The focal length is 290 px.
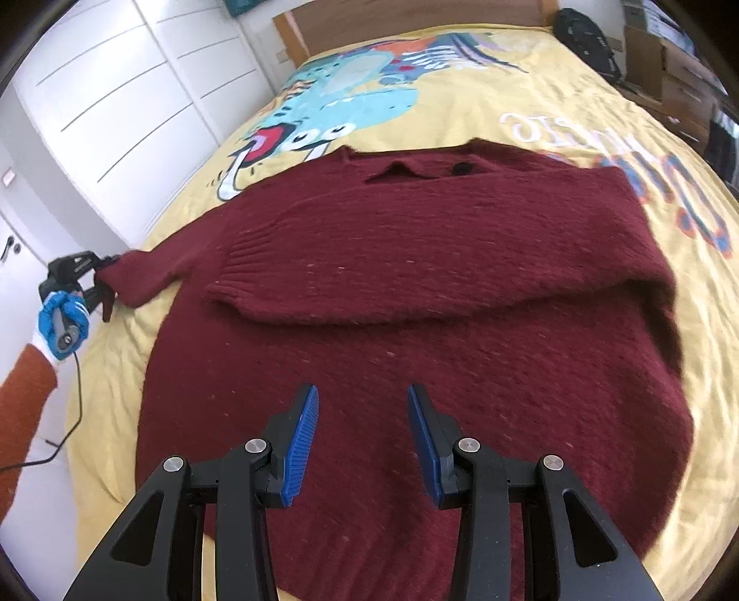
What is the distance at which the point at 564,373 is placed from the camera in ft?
0.45

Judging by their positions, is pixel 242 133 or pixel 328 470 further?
pixel 242 133

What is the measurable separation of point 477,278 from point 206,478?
0.19m

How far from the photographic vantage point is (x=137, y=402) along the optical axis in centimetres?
25.6

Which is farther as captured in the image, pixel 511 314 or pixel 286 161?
pixel 286 161

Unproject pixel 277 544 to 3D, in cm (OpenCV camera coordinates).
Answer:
(-5.7, 15.1, 13.7)

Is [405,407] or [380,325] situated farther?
[380,325]

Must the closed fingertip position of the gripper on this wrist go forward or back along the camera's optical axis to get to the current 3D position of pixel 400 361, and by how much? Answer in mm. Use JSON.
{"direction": "forward", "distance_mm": 48}

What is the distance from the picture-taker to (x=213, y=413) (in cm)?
20.3

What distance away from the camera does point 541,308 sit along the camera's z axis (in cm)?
16.2

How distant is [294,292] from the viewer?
0.757 feet

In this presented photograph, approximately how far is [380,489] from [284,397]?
0.09 m

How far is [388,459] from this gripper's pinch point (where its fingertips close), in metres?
0.05

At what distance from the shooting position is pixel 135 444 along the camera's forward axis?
22.8 centimetres

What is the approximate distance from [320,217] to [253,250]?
0.08 metres

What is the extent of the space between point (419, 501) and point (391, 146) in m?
0.38

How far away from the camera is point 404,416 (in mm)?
158

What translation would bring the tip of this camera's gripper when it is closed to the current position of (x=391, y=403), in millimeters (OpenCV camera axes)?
(15, 16, 35)

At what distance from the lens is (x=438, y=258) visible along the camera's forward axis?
20.4 centimetres

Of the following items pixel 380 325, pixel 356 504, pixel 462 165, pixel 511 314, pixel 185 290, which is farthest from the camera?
pixel 185 290

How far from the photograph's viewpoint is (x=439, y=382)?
16.1 cm

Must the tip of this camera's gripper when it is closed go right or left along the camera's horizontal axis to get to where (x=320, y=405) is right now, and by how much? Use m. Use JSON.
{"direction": "left", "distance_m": 0.029}

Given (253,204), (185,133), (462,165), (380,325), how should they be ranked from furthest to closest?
(185,133) → (253,204) → (462,165) → (380,325)

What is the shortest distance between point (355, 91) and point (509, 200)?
2.136 feet

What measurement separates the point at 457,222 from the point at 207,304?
0.831 ft

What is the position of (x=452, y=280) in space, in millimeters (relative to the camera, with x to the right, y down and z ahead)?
(61, -25, 190)

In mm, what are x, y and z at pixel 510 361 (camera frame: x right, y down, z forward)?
(86, 27, 151)
